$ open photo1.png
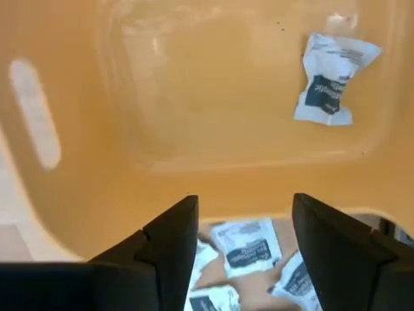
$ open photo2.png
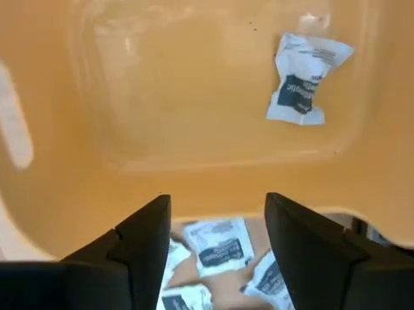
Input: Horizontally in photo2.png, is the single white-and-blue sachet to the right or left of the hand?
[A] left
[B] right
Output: B
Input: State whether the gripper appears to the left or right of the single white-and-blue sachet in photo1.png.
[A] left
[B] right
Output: A
